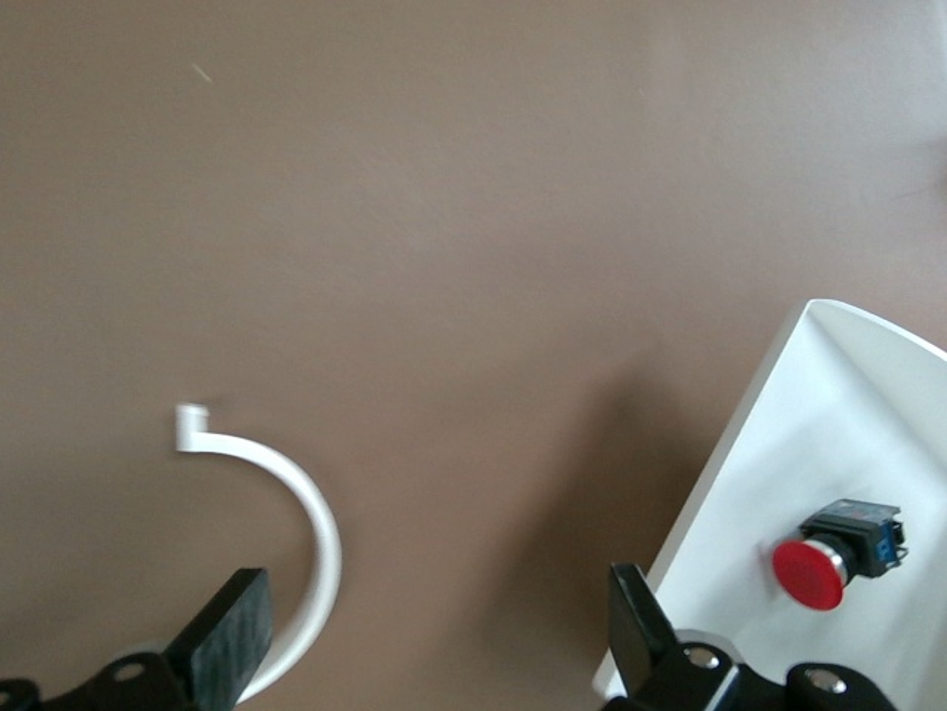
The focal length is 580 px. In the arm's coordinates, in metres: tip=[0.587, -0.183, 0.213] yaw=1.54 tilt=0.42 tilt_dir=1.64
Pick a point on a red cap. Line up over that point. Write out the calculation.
Red cap: at (807, 573)
Where the gripper would land: (321, 446)
Error right in the image: about 0.232 m
Error up in the image: about -0.065 m
Image right, in the arm's axes = (cos(yaw), sin(yaw)) = (cos(1.54), sin(1.54)) = (0.031, 1.000)
Image up, in the arm's axes = (-sin(yaw), cos(yaw)) = (-1.000, 0.031)
Move = error right * image right + error up * image up = 0.232 * (0.031, 1.000) + (-0.065) * (-1.000, 0.031) = (0.072, 0.230) m
Goal = tip + move = (0.587, -0.183) + (0.072, 0.230) = (0.659, 0.047) m
Length of the move = sqrt(0.072^2 + 0.230^2) = 0.241 m
Already lined up (within 0.02 m)? 0.241 >= 0.02, so no
